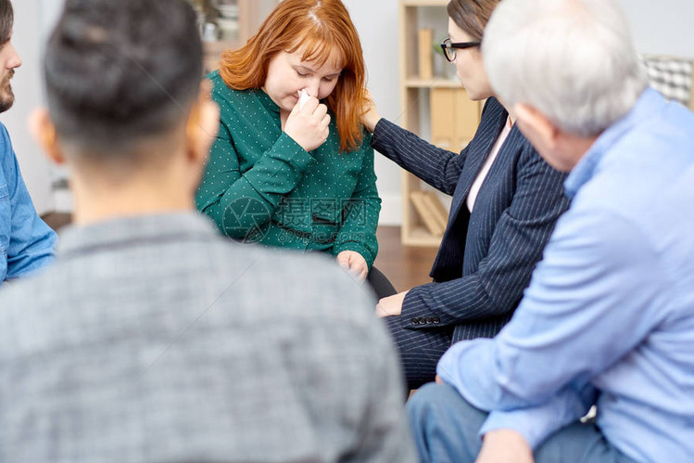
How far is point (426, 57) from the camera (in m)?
5.96
